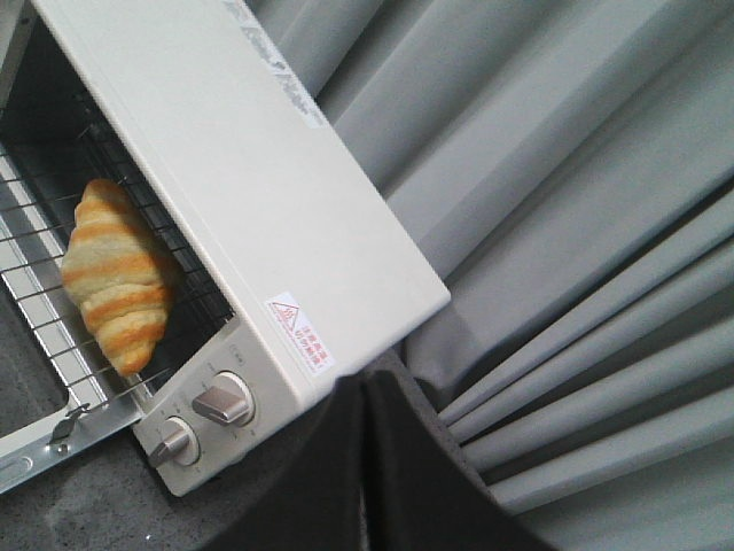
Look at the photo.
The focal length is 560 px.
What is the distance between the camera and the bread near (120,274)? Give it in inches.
It's 15.2 in away.

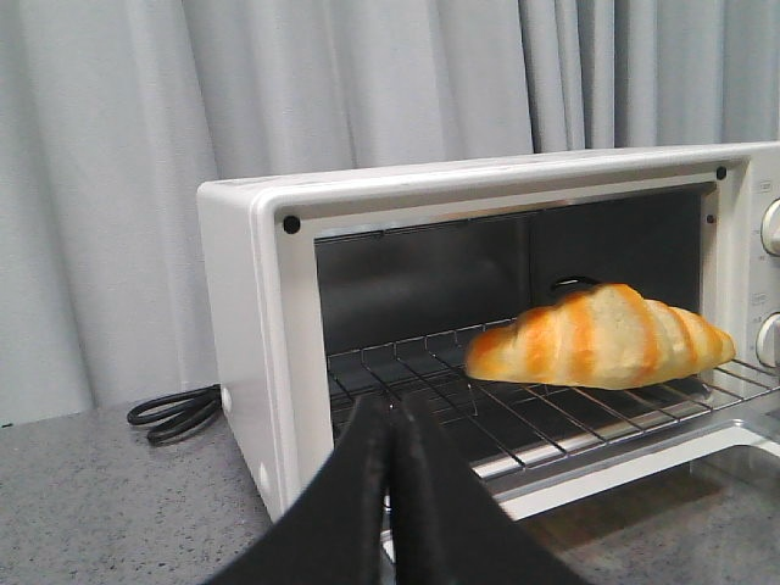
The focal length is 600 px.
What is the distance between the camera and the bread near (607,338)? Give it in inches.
It's 12.7 in away.

